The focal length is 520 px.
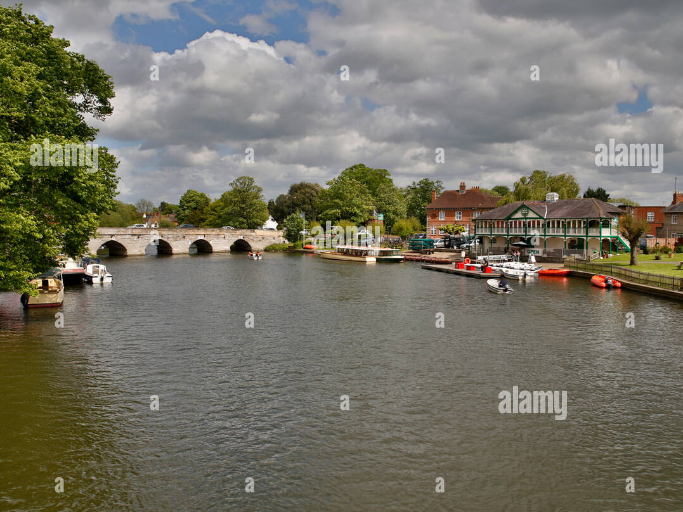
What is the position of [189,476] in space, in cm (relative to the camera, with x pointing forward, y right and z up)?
(1438, -421, -613)

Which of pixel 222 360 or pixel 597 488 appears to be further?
pixel 222 360

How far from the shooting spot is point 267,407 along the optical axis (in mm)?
19830

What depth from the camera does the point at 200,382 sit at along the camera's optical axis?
900 inches

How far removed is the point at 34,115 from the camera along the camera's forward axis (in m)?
30.0

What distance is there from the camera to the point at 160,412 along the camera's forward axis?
19189mm

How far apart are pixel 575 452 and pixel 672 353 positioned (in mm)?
15762

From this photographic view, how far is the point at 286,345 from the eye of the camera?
98.9ft

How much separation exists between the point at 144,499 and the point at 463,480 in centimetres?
850

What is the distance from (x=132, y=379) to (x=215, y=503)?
39.1 feet

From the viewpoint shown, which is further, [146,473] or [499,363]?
[499,363]

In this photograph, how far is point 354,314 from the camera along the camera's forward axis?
40.2 m

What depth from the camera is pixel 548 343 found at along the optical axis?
99.4 feet

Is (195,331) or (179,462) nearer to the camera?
(179,462)

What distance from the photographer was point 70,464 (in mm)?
15082

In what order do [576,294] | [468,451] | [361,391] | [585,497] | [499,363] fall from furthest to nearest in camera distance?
1. [576,294]
2. [499,363]
3. [361,391]
4. [468,451]
5. [585,497]

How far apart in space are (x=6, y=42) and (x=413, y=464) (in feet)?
98.9

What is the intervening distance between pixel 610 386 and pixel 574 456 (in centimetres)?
801

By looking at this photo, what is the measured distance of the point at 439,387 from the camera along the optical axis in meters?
22.2

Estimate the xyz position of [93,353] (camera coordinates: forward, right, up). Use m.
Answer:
(27.59, -13.13, -5.20)

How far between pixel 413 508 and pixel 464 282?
52.5 meters

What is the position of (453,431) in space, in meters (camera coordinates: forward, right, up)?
(17.57, 3.82, -5.98)

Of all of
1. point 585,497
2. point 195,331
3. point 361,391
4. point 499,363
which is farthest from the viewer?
point 195,331
